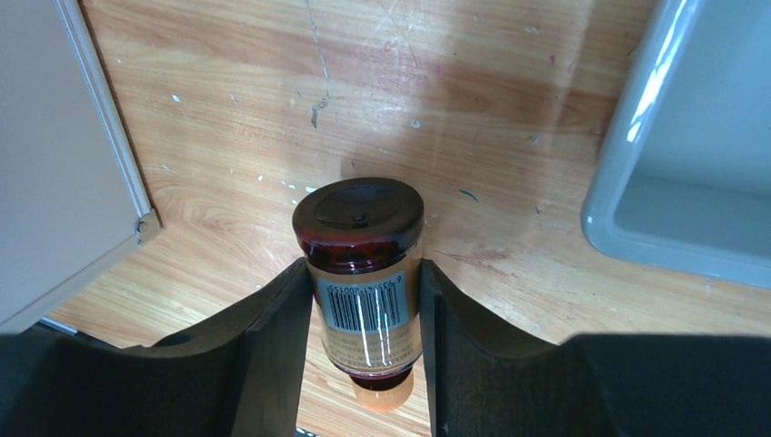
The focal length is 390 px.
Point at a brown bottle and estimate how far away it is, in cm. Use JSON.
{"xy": [366, 314], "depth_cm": 12.8}
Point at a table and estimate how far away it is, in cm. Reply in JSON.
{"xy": [509, 82], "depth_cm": 11.9}
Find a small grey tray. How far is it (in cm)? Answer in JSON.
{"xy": [692, 137], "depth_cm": 11.0}
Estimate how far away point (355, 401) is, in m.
0.244
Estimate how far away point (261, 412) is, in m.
0.090
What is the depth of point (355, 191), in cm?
14.1
